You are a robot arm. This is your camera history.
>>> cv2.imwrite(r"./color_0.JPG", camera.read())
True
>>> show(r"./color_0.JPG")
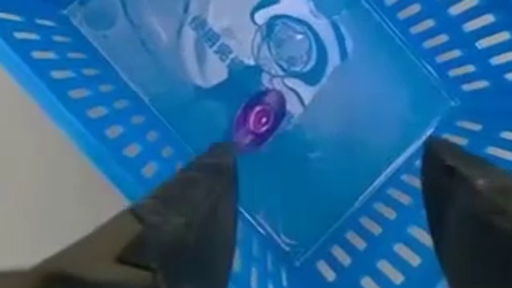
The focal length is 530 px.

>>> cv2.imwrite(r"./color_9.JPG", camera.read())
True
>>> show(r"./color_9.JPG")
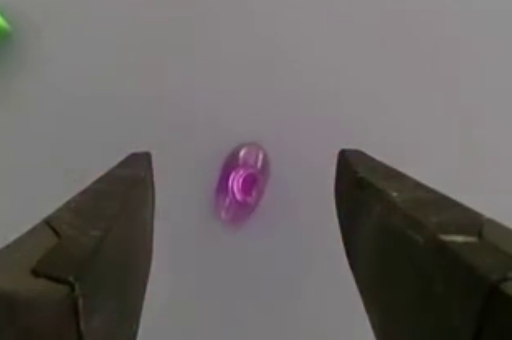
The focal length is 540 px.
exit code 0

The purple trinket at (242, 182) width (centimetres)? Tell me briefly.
I'd put it at 1.5 cm.

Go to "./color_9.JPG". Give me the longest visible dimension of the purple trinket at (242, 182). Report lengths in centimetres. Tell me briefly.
Probably 2.5 cm.

